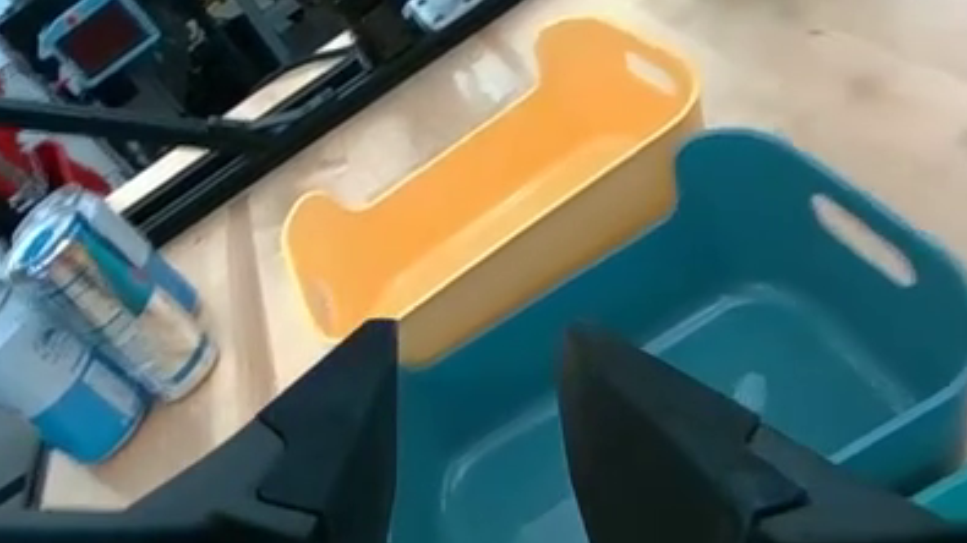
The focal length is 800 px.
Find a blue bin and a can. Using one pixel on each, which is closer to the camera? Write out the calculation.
Blue bin: pixel (838, 343), depth ≈ 29.8 cm
Can: pixel (13, 350), depth ≈ 44.9 cm
Compare the depths: 29.8 < 44.9
Closer: blue bin
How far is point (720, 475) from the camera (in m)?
0.064
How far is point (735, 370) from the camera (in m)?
0.314
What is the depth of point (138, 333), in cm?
48.0
